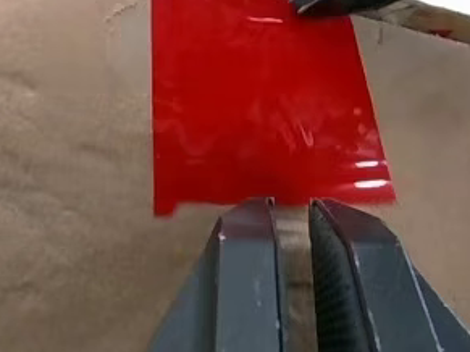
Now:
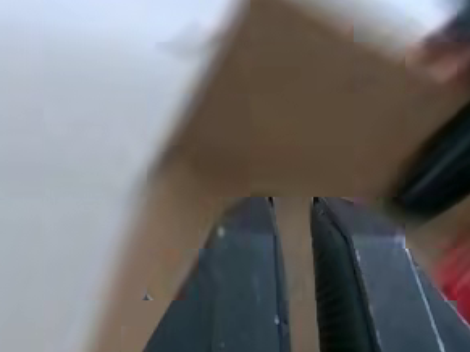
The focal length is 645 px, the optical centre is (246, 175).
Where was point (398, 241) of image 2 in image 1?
on the gripper
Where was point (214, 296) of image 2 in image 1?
on the gripper
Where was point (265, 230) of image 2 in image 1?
on the gripper
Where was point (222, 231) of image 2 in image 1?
on the gripper
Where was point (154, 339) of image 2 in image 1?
on the gripper
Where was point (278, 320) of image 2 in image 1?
on the gripper
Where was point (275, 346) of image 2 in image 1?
on the gripper
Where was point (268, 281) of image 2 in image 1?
on the gripper
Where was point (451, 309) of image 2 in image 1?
on the gripper
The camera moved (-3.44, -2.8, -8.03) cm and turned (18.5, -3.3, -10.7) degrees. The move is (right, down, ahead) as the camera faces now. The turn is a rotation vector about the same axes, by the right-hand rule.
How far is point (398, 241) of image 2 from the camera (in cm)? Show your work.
Same point in image 1: it moves with the camera, so can't triangulate
Depth by eye ≈ 7.5 cm
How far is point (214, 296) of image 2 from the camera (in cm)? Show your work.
Same point in image 1: it moves with the camera, so can't triangulate
Depth by eye ≈ 6.8 cm
